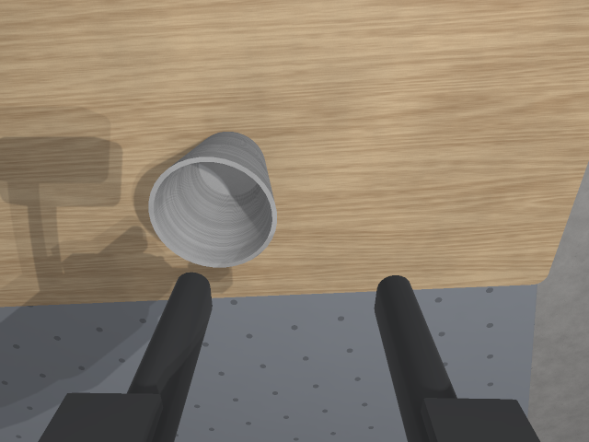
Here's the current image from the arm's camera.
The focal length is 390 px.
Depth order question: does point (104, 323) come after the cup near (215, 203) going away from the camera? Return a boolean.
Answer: True
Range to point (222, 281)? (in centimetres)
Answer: 36.8 centimetres
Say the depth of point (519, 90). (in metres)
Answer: 0.280 metres
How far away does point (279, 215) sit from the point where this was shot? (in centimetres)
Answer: 33.2 centimetres
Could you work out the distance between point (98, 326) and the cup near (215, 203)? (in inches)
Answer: 8.0 inches
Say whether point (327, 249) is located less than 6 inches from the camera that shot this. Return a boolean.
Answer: False
